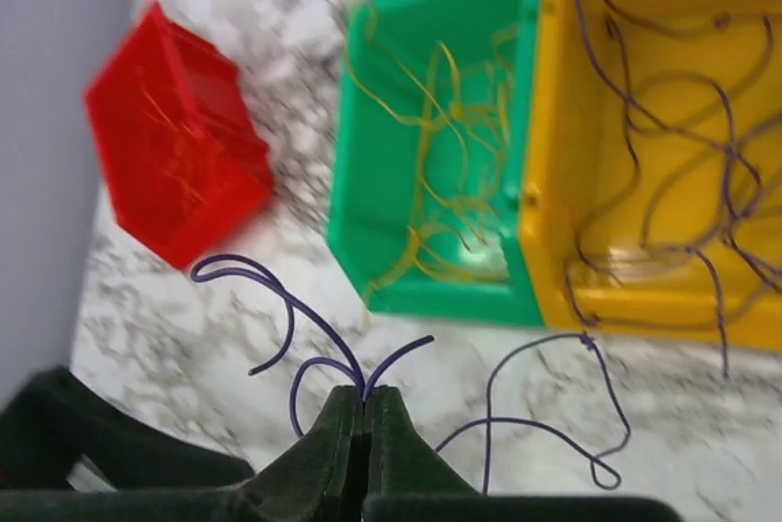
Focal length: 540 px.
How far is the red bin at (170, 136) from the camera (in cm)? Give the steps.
Actual size ≈ 17.1 cm
Opposite edges: (116, 220), (237, 67)
Size in the image = √((237 − 116)² + (220 − 67)²) = 195 px
Depth = focal length × actual size / size in the image = 540 × 17.1 / 195 = 47.4 cm
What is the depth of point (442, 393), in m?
0.359
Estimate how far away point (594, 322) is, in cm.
26.2
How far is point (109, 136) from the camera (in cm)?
46.5
